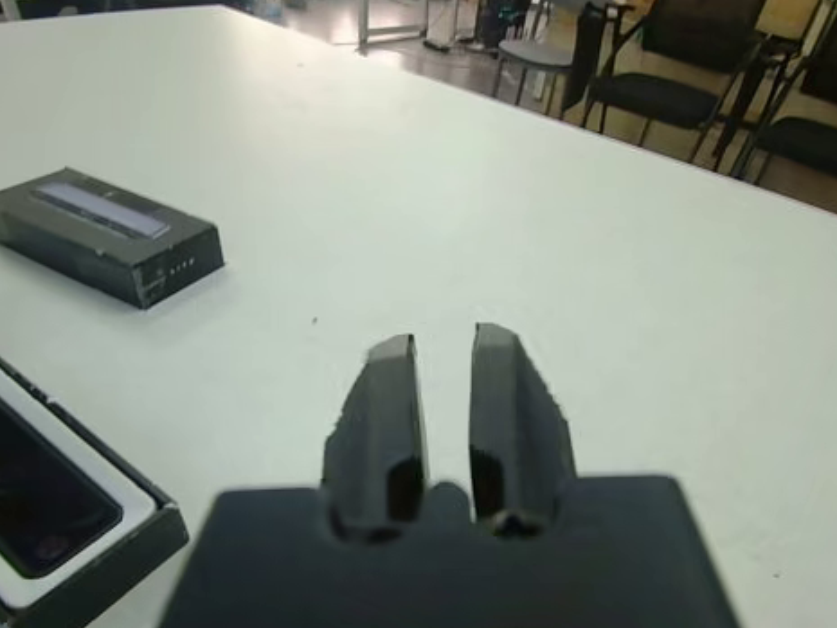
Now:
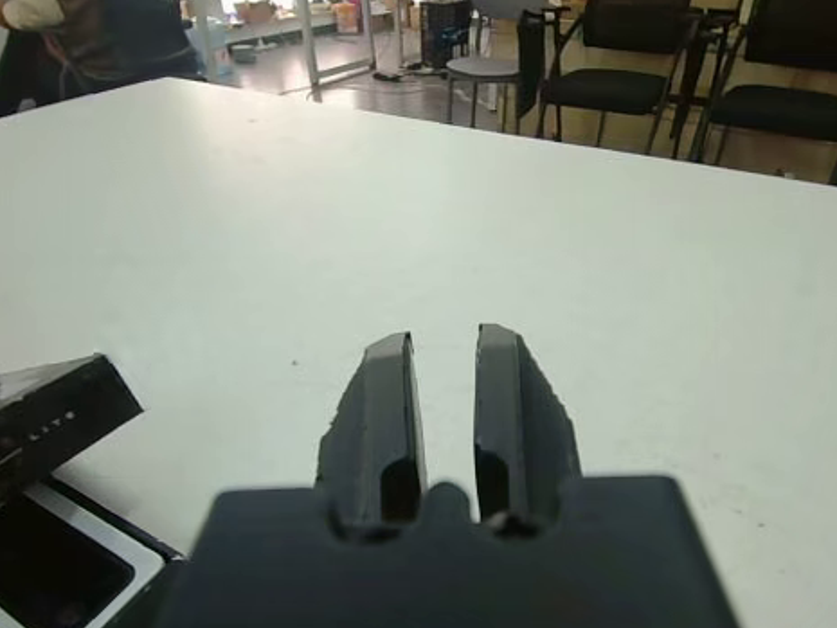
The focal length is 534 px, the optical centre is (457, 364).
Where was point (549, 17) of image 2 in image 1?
[612, 13]
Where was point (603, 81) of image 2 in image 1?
[655, 89]
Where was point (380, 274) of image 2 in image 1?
[412, 244]
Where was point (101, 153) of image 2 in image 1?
[141, 72]
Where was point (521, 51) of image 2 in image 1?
[577, 43]
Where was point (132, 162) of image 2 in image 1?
[171, 86]
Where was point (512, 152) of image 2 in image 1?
[557, 140]
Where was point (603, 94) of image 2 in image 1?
[653, 101]
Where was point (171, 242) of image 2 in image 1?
[202, 174]
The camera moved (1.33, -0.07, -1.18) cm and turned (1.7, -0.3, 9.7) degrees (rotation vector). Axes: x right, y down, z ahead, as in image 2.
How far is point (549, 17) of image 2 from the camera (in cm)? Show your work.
In image 1: (612, 13)
Lens distortion: small
Corrected for the turn = (612, 13) rotated by (-1.7, 0.3, -9.7) degrees = (553, 14)
Parallax in x = 553 - 549 = 4 px, too small to triangulate
Depth by eye: about 230.9 cm
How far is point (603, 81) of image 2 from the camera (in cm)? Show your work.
In image 1: (655, 89)
Lens distortion: small
Corrected for the turn = (655, 89) rotated by (-1.7, 0.3, -9.7) degrees = (608, 79)
Parallax in x = 608 - 603 = 5 px, too small to triangulate
Depth by eye: about 217.1 cm
